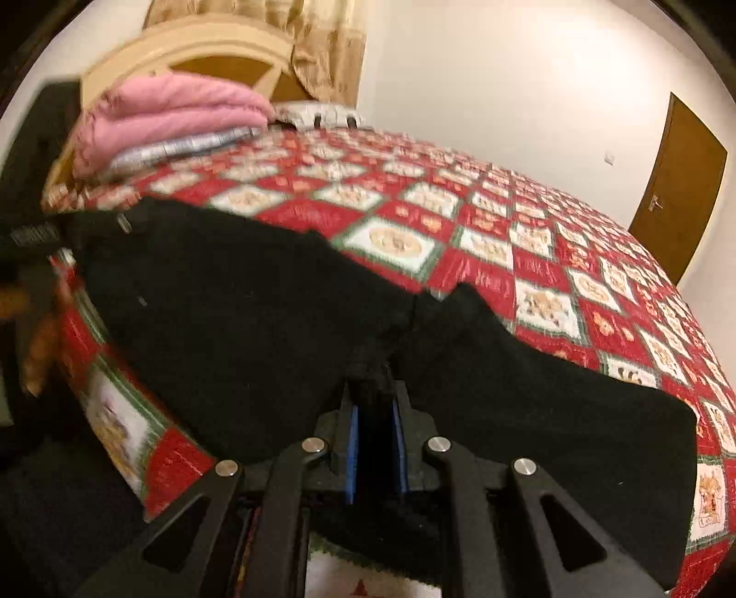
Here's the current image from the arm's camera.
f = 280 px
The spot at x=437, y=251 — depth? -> 11.1 inches
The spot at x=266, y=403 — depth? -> 5.0 inches
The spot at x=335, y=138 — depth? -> 30.9 inches
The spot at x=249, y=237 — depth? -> 8.2 inches
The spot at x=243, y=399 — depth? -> 5.0 inches
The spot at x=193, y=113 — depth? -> 17.4 inches
